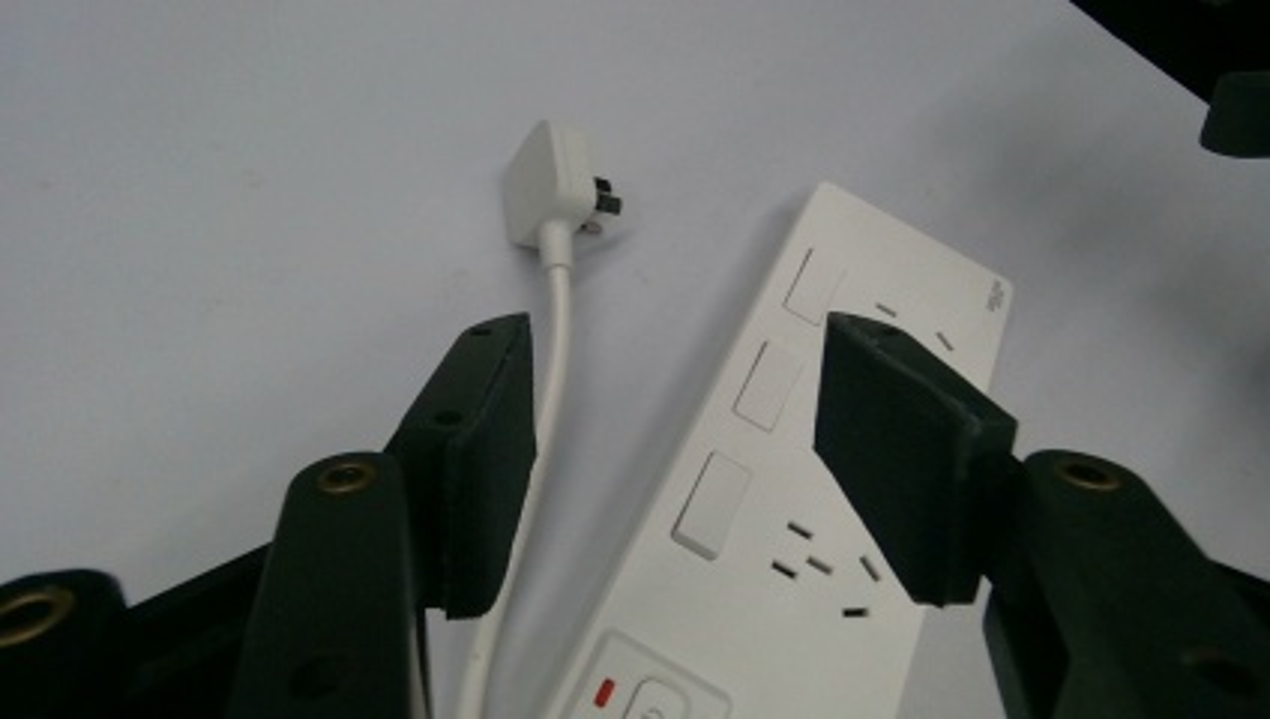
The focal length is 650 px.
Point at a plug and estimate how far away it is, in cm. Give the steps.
Location: (558, 202)
Edges: (516, 157), (597, 233)
Size in pixels = √((597 − 516)² + (233 − 157)²) = 111 px
Actual size ≈ 4.0 cm
Depth = focal length × actual size / size in pixels = 650 × 4.0 / 111 = 23.4 cm
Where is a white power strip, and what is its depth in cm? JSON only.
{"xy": [756, 618], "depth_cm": 17.9}
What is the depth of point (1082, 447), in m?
0.253
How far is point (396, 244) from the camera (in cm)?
22.9
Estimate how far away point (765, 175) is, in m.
0.278
